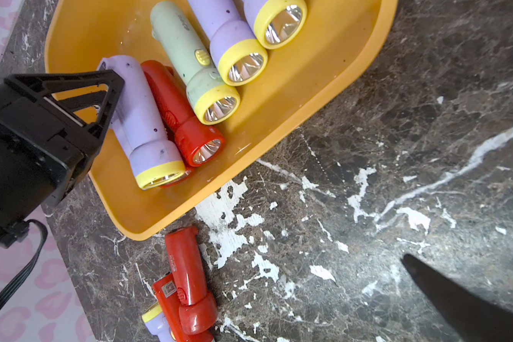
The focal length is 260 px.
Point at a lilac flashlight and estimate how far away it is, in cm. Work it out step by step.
Pixel: (156, 161)
Endpoints: (109, 58), (164, 183)
Size in the image = √((164 − 109)² + (183 − 58)²) = 137 px
Actual size ≈ 12.1 cm
Depth = focal length × actual size ÷ size in the image = 260 × 12.1 ÷ 137 = 23.0 cm
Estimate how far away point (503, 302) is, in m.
0.18
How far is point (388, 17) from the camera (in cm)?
13.3
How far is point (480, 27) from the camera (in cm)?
17.1
